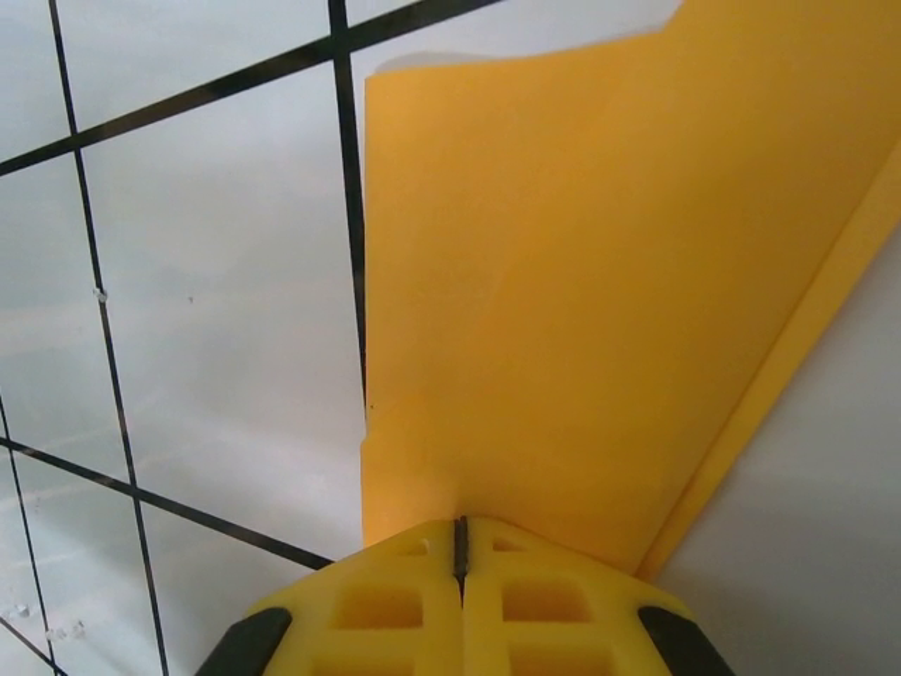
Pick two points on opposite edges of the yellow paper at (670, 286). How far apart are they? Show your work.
Real span ≈ 6.8 cm
Endpoints: (367, 283), (850, 289)
Span in pixels = √((850 - 367)² + (289 - 283)²) = 483 px
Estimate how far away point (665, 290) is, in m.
0.069
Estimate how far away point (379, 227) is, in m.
0.093
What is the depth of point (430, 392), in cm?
9.3
